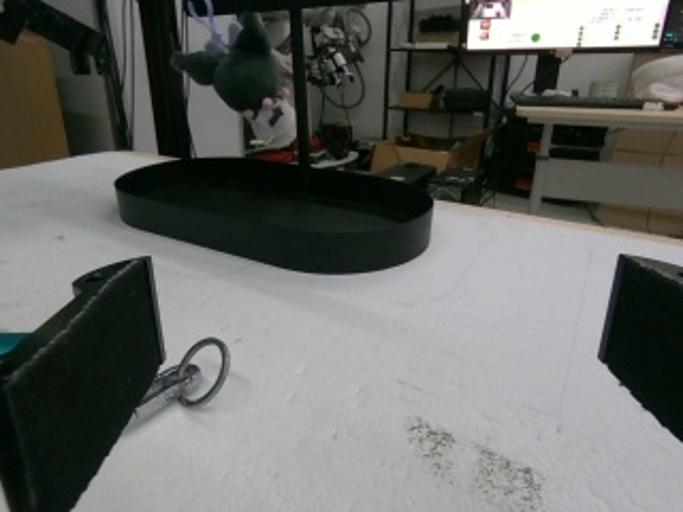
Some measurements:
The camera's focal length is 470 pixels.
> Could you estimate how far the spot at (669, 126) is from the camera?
approximately 118.4 cm
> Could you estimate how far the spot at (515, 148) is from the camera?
approximately 270.6 cm
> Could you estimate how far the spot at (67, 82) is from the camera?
approximately 216.8 cm
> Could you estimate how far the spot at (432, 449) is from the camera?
approximately 17.4 cm
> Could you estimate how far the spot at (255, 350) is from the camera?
approximately 22.8 cm
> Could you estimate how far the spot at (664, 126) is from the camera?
approximately 118.6 cm
